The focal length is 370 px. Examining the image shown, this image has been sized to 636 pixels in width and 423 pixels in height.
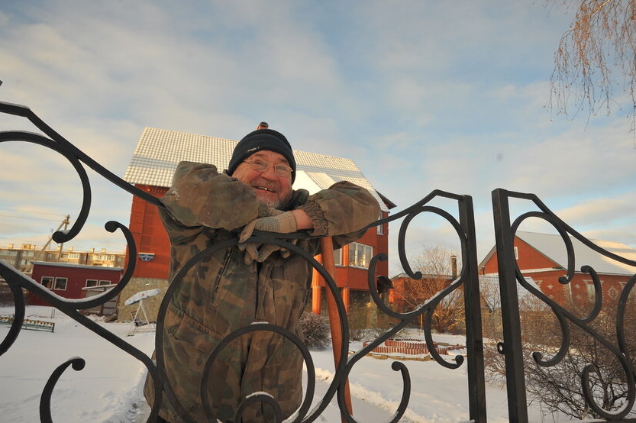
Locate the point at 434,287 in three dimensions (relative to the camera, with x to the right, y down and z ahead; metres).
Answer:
(5.06, 3.30, 16.25)

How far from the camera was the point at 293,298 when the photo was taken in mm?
1518

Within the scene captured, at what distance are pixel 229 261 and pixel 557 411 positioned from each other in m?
4.71

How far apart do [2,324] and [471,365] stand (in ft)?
43.5

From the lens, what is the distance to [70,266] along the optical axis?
2452 centimetres

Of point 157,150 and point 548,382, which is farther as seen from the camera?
point 157,150

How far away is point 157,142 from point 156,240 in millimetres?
5446

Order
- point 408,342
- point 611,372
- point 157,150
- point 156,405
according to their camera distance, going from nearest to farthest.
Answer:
point 156,405
point 611,372
point 408,342
point 157,150

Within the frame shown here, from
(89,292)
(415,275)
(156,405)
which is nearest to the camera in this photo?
(156,405)

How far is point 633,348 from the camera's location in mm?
4117

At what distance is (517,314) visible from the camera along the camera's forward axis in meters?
1.40

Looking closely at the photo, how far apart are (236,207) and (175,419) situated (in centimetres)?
89

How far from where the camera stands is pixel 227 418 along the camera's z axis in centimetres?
139

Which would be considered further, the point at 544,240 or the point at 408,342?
the point at 544,240

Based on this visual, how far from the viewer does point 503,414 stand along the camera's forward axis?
4145 mm

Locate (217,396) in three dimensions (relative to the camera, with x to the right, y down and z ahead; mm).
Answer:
(-374, 691, 1378)

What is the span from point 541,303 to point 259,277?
5.87 m

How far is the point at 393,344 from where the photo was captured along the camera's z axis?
386 inches

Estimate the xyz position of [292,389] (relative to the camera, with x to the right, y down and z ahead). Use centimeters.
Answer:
(-11, 72, 151)

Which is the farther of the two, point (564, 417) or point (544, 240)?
point (544, 240)

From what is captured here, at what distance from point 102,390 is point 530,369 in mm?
4894

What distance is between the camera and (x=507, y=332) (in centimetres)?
139

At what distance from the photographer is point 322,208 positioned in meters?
1.31
